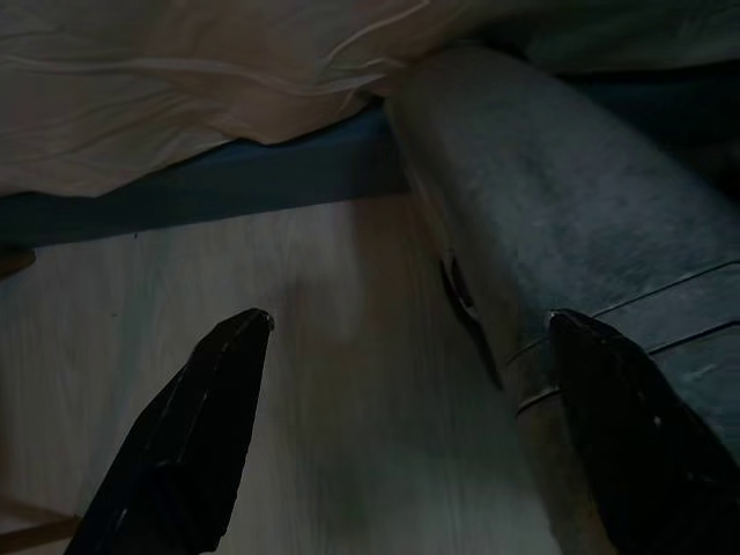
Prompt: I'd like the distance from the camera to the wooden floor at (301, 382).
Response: 49.6 cm.

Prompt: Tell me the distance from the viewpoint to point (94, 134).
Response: 28.0 cm.

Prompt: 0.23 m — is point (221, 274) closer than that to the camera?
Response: No.

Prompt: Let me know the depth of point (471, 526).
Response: 45.4 cm.

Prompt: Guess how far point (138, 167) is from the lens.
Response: 32.1 cm.

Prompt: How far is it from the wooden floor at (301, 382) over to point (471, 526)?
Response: 21.9 cm.

